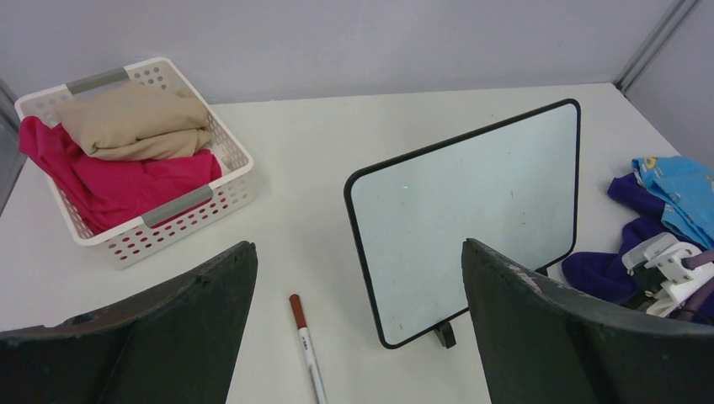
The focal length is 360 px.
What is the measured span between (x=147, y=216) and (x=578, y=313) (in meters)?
0.43

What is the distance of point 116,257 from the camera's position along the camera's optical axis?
423 millimetres

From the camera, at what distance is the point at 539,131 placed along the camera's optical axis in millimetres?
392

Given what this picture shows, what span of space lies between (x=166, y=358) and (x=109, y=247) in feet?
1.33

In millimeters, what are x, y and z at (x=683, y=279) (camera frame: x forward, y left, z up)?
(262, -233, -55)

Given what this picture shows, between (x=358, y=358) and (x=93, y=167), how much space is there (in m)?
0.39

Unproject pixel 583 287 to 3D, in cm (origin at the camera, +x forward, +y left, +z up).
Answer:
(47.2, -28.9, -11.0)

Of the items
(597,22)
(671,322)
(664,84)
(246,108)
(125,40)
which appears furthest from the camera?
(664,84)

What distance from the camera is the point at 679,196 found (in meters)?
0.55

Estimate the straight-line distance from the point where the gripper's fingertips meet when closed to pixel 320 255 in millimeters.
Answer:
341

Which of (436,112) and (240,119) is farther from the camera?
(436,112)

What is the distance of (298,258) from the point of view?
18.80 inches

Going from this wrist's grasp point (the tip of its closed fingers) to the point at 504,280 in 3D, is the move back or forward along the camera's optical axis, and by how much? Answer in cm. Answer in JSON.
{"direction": "back", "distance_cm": 4.6}

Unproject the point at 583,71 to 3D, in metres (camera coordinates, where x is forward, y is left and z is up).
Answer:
(0.780, -0.477, 0.286)

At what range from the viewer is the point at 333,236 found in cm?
50.2

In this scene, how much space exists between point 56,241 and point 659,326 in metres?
0.60

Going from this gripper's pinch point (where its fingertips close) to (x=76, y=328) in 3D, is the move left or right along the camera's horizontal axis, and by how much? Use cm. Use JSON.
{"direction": "left", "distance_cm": 4.9}

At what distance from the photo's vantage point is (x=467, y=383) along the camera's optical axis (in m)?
0.41

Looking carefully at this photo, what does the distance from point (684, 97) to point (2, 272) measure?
114.4 centimetres

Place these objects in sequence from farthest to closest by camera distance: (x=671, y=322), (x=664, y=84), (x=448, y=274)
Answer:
(x=664, y=84) > (x=448, y=274) > (x=671, y=322)

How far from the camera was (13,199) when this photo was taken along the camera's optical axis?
0.49 meters

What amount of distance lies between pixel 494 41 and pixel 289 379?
656 mm

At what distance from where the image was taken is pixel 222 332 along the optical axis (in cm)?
11.0

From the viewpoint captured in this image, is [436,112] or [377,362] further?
[436,112]

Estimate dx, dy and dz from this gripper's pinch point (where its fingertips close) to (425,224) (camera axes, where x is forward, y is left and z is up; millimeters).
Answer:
(188, -60, -1)

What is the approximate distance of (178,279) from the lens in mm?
102

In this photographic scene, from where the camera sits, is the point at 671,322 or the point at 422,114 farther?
the point at 422,114
